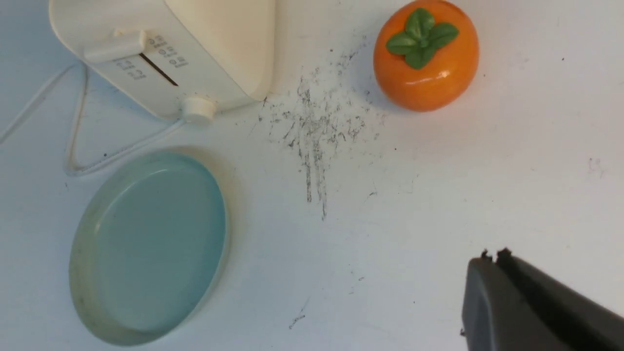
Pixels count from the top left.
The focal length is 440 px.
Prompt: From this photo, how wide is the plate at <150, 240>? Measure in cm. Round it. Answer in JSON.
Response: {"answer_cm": 19}

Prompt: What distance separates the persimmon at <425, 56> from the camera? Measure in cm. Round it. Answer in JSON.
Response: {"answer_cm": 33}

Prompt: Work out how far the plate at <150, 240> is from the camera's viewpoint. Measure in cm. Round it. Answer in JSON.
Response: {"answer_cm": 46}

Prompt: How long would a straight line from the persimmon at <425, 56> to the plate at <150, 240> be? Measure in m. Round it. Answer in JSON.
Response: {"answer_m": 0.32}

